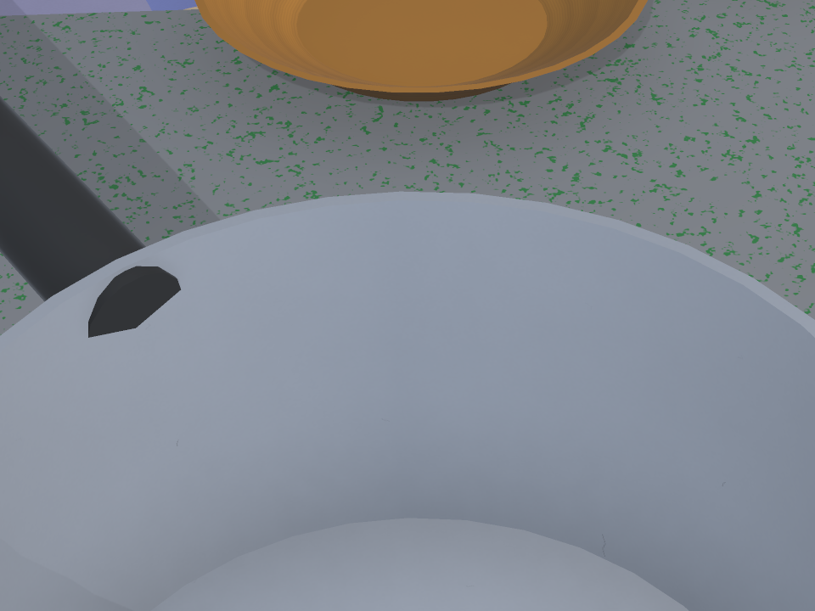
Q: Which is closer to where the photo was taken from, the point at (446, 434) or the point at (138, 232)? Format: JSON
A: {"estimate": "point at (446, 434)"}
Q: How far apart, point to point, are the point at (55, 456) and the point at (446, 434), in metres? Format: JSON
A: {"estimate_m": 0.091}
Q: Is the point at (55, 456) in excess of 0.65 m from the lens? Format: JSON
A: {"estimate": false}
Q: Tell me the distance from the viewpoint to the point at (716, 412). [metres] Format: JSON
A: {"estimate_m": 0.300}
